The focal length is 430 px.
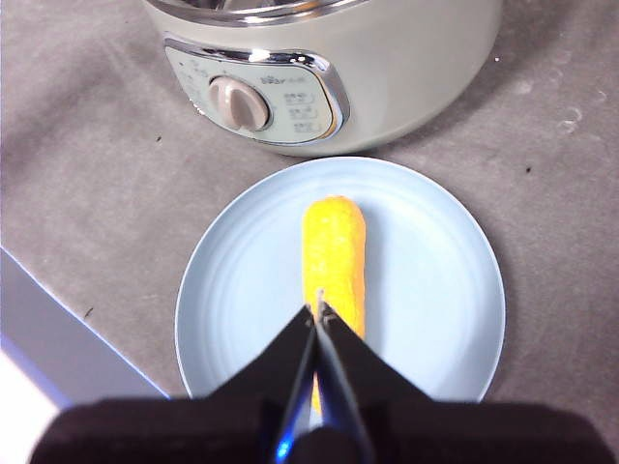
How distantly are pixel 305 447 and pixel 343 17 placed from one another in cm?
21.0

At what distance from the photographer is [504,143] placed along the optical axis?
1.015 feet

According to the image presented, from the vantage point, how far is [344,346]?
0.332 feet

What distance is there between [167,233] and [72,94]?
0.216 m

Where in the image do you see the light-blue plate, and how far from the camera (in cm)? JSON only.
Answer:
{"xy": [435, 290], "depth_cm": 27.2}

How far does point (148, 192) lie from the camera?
36.5 centimetres

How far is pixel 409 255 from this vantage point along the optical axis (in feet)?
0.937

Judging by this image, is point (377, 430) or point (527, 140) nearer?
point (377, 430)

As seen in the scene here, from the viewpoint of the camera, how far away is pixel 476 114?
32.5cm

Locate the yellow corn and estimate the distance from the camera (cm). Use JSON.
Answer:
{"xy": [335, 254], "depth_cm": 25.6}

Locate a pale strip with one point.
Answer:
(57, 338)

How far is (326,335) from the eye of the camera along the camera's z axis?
106 mm

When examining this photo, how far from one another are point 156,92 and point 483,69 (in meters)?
0.292

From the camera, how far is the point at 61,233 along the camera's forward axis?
367 millimetres

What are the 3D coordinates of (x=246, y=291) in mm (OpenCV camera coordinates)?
(-49, 42, 301)

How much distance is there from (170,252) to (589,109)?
12.59 inches

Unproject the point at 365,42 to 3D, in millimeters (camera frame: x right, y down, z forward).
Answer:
(25, -100, 232)

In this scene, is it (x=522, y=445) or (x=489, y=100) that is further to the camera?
(x=489, y=100)

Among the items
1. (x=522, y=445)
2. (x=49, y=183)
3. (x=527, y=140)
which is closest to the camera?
(x=522, y=445)

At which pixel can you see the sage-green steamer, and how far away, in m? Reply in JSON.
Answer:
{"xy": [405, 68], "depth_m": 0.254}

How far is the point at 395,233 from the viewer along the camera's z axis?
11.59 inches
